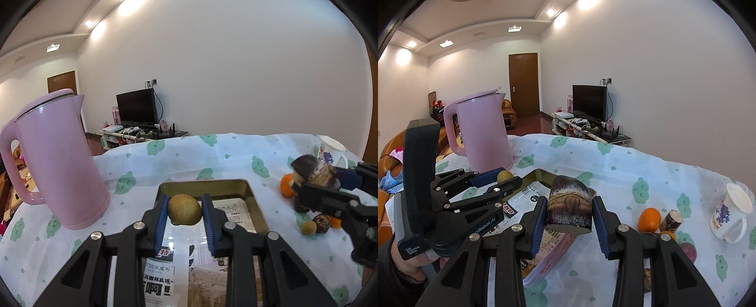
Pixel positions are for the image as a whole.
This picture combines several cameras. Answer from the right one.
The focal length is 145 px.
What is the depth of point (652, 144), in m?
1.275
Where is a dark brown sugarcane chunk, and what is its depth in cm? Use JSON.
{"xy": [569, 203], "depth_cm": 9.9}
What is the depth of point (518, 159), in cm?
43.0
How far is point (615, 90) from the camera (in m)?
1.513
